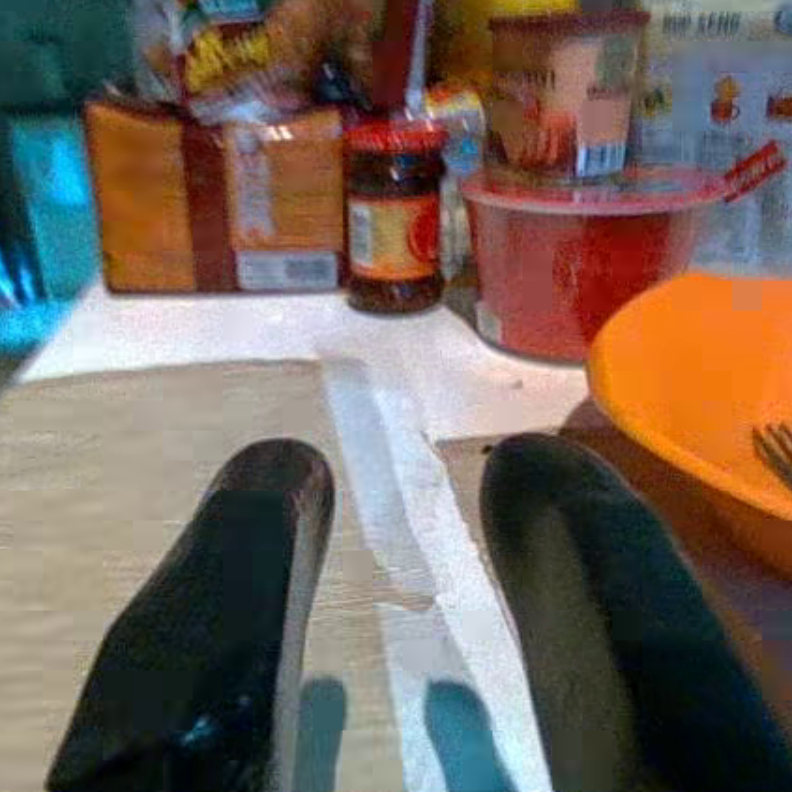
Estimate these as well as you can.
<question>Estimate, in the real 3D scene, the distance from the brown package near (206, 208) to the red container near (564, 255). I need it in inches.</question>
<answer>9.3</answer>
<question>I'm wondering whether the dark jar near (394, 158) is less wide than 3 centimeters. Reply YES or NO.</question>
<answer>NO</answer>
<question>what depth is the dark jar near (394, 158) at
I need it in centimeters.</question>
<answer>43.2</answer>
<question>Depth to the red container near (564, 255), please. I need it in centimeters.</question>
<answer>36.5</answer>
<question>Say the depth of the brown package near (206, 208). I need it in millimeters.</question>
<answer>487</answer>
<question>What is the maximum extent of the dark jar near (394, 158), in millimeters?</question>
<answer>109</answer>
